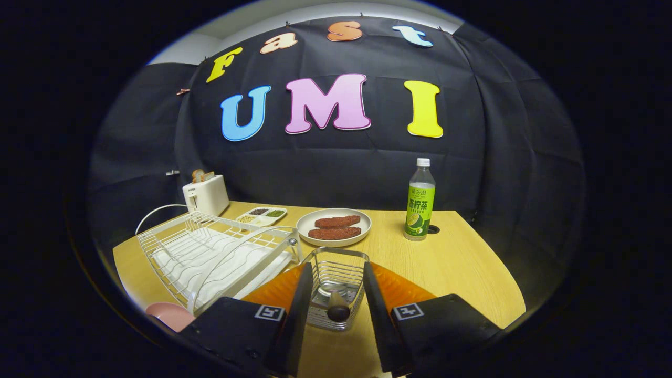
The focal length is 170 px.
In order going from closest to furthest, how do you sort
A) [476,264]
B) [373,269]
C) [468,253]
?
[373,269]
[476,264]
[468,253]

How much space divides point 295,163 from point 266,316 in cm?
66.1

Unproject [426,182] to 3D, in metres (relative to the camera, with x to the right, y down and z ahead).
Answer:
(0.180, -0.033, 0.328)

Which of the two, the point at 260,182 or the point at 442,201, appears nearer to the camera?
the point at 442,201

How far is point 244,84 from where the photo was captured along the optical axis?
57.7 cm

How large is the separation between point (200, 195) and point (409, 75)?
97.6 centimetres

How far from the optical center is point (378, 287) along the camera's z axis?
3.86 inches

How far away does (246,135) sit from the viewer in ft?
2.134

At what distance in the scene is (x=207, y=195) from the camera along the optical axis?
47.5cm

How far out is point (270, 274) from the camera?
249 millimetres

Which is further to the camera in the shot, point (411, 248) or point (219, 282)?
point (411, 248)

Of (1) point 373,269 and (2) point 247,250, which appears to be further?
(2) point 247,250

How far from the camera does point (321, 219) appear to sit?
1.569 ft

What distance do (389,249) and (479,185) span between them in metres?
0.638

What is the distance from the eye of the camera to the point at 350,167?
64.1cm

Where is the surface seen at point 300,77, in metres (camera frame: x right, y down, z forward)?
(-0.175, -0.586, 0.553)

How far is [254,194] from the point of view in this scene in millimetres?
732

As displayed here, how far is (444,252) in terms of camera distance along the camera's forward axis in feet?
0.953

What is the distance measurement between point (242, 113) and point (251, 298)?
2.807 feet

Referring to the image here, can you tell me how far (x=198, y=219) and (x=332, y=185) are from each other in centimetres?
52.2

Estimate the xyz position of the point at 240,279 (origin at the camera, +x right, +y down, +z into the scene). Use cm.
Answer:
(-13.1, 12.5, 17.1)

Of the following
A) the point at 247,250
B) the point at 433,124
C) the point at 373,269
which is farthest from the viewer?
the point at 433,124

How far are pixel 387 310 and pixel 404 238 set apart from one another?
32.8cm
